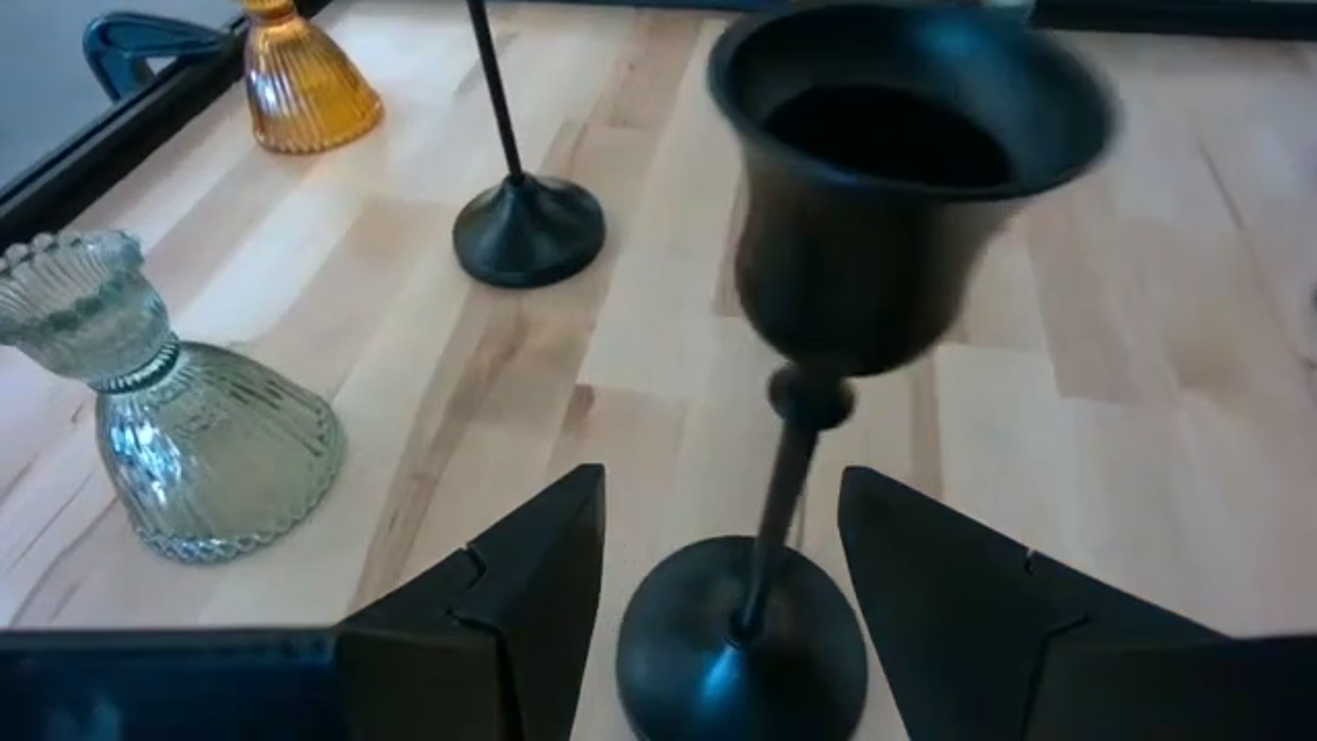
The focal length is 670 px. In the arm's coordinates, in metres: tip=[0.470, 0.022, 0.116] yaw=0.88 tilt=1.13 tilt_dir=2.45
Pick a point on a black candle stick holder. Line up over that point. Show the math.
Black candle stick holder: at (912, 112)
Where the gripper would land: (726, 493)
Gap right in the image ≈ 0.017 m
Gap up in the image ≈ 0.005 m
Image right, in the arm's axes = (cos(yaw), sin(yaw)) = (cos(0.88), sin(0.88)) = (0.637, 0.771)
Image up, in the arm's axes = (-sin(yaw), cos(yaw)) = (-0.771, 0.637)
Move = gap right × image right + gap up × image up = 0.017 × (0.637, 0.771) + 0.005 × (-0.771, 0.637) = (0.007, 0.016) m
New position = tip + move = (0.470, 0.022) + (0.007, 0.016) = (0.477, 0.038) m
Length of the move = √(0.007² + 0.016²) = 0.017 m
Already lined up (within 0.02 m)? 0.017 < 0.02, so yes
